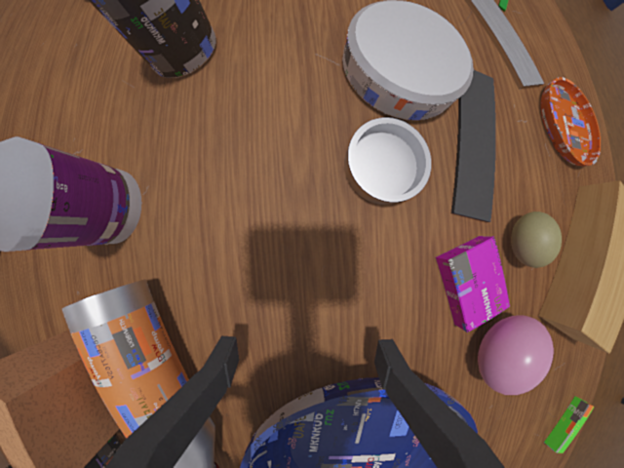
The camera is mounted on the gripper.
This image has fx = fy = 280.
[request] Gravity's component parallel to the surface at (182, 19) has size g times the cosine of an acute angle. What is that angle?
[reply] 0°
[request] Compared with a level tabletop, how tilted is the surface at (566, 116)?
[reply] 0°
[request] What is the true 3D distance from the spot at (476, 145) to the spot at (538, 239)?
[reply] 3 in
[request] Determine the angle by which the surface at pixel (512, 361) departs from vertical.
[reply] 40°
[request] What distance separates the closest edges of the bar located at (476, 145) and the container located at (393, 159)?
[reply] 1 in
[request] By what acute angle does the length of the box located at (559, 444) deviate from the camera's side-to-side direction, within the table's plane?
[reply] 61°
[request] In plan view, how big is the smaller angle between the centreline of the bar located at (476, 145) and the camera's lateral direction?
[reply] 80°
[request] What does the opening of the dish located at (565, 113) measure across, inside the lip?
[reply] 3 in
